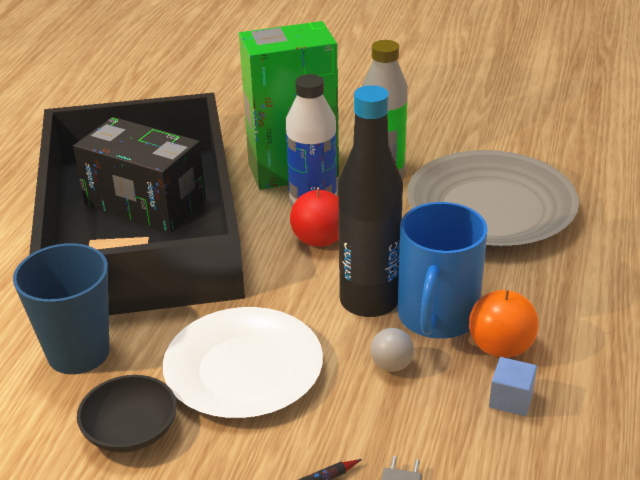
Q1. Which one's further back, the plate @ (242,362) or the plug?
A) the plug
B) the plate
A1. B

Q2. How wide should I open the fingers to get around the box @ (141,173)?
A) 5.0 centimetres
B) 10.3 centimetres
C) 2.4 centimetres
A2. B

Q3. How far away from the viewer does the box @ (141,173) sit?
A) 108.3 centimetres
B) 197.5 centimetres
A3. A

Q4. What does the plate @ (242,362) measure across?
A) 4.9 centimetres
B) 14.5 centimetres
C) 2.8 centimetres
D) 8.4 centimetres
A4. B

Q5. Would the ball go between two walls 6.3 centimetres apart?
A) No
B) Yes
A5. B

